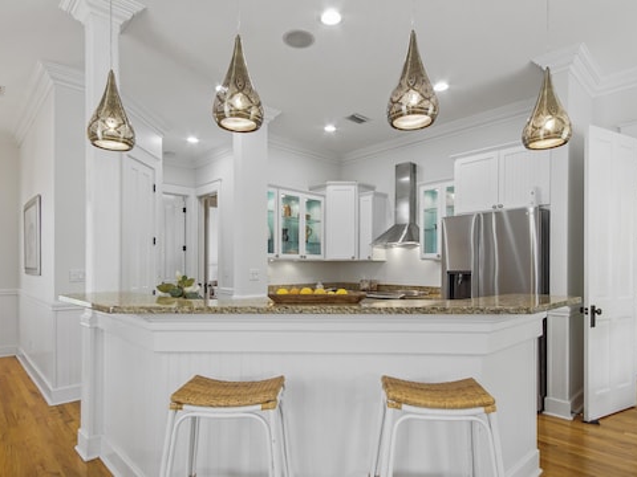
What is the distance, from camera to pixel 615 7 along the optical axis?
111 inches

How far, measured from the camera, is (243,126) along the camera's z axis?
2.23 m

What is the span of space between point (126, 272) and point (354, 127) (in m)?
3.18

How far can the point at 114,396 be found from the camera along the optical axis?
8.14 ft

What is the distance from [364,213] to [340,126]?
130 cm

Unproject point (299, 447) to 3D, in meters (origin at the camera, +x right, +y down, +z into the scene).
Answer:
(-0.09, 1.02, 2.07)

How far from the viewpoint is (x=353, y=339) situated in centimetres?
203

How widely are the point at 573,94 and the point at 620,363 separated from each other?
2283mm

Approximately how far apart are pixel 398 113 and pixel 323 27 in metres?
1.44

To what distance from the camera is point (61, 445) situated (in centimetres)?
288

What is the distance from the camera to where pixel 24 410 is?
359cm

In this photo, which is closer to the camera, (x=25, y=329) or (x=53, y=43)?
(x=53, y=43)

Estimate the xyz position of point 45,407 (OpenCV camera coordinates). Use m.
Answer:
(-2.33, 1.45, 3.66)

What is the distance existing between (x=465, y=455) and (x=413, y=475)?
266 millimetres

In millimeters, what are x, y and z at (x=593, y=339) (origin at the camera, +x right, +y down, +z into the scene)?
(2178, 803, 3325)

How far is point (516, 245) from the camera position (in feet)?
12.0

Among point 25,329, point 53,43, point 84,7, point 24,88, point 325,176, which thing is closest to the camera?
point 84,7

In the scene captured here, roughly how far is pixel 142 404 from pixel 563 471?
2445 millimetres

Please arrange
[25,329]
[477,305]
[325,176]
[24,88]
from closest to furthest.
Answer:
[477,305] → [24,88] → [25,329] → [325,176]

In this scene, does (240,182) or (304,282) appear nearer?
(240,182)

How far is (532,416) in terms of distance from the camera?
242 centimetres

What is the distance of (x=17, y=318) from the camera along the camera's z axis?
5.71 m

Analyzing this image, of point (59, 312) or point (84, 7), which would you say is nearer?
point (84, 7)
